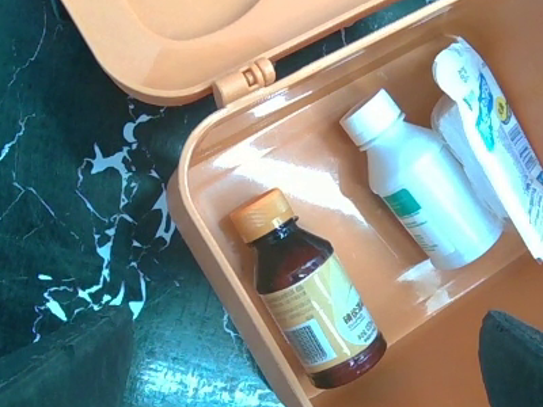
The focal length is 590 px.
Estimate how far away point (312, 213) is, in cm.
32.2
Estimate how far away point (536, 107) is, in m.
0.330
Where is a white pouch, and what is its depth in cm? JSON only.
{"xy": [496, 144], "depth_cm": 28.6}
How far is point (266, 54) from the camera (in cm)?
18.9
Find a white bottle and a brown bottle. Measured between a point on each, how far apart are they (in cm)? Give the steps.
White bottle: pixel (418, 179), depth: about 29.4 cm
Brown bottle: pixel (311, 301), depth: about 27.8 cm
Difference in the image plane: about 8.0 cm
Depth difference = 29.4 - 27.8 = 1.6 cm
Distance = sqrt(difference in the image plane^2 + depth difference^2) = sqrt(8.0^2 + 1.6^2) = 8.2 cm
